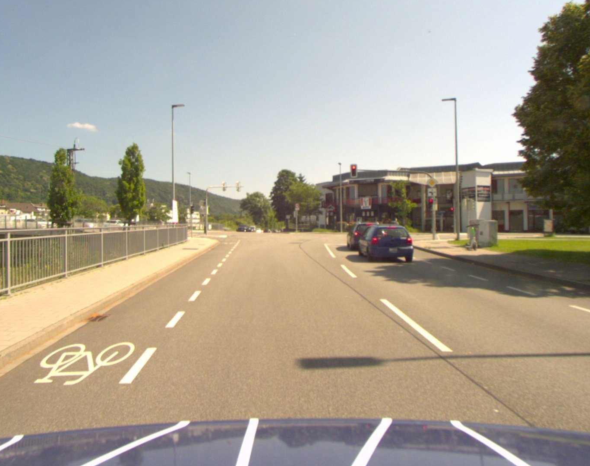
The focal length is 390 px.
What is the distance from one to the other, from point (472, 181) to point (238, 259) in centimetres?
4209

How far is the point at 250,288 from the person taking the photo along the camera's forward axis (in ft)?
31.6

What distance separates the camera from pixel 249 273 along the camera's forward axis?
495 inches

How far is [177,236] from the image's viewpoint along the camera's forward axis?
2416 centimetres

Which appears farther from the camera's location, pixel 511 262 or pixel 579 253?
pixel 579 253

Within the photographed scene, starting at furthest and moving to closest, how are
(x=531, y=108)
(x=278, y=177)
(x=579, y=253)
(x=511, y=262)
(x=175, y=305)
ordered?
(x=278, y=177) > (x=579, y=253) > (x=511, y=262) > (x=531, y=108) > (x=175, y=305)

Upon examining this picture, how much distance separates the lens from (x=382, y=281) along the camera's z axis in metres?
10.8

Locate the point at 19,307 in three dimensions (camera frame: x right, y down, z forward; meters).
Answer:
(-5.22, 1.42, 6.92)

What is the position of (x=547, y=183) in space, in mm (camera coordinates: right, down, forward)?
(9367, -1874, 15858)

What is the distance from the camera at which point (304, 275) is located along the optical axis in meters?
12.0

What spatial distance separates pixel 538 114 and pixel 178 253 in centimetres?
1527

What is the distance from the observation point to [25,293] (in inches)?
348

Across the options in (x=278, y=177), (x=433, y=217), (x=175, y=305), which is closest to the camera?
(x=175, y=305)

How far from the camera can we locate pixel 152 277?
10.9 meters

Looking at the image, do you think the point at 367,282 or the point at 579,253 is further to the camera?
the point at 579,253

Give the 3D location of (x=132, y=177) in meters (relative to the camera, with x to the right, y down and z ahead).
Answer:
(-8.25, -2.77, 18.92)

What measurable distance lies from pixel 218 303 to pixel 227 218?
2806 inches

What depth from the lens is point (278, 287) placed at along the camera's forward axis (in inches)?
390

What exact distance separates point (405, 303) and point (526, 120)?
7.88m

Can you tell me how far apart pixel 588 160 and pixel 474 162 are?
4684 centimetres

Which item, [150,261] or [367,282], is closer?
[367,282]

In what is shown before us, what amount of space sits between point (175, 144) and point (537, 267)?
67.7 ft

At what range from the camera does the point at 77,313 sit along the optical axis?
668 centimetres
